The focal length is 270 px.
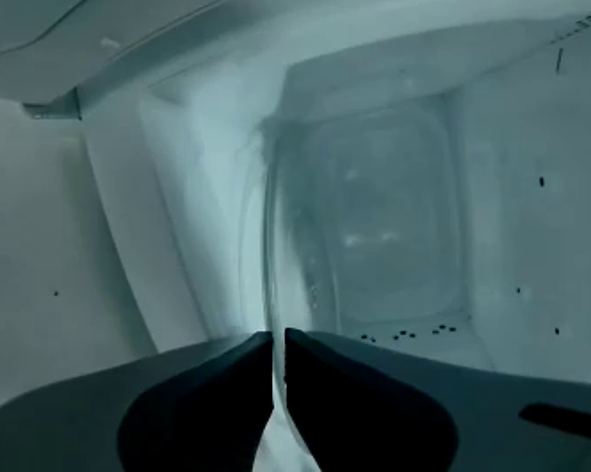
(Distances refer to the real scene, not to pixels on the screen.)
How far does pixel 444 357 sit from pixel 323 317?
145mm

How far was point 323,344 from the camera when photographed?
9.3 cm

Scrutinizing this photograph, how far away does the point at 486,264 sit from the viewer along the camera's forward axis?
268mm

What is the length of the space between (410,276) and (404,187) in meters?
0.113

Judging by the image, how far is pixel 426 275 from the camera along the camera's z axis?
328 millimetres

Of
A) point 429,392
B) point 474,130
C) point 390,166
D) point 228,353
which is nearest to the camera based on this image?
point 429,392

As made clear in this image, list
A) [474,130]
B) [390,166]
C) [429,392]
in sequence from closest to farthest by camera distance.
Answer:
[429,392] → [474,130] → [390,166]

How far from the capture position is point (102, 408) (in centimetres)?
4.9

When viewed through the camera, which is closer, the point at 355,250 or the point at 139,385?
the point at 139,385

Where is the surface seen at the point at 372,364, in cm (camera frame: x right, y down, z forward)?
(2.3, 3.8, 7.7)

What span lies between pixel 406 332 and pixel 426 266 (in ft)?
0.281

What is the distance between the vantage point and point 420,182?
298 millimetres

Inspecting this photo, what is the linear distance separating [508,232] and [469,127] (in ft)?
0.361

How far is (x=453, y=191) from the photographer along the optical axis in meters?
0.293

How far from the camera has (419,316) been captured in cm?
34.1

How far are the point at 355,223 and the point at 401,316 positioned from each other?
0.459 ft

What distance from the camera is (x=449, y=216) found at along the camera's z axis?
0.303 m

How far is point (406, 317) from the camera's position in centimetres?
34.4

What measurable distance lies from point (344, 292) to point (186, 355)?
287 millimetres

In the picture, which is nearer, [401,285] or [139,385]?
[139,385]

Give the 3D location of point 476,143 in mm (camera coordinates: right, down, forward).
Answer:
(184, -87, 236)

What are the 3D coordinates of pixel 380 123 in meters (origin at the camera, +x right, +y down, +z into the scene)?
(0.097, -0.124, 0.281)

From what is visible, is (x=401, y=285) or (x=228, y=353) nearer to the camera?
(x=228, y=353)
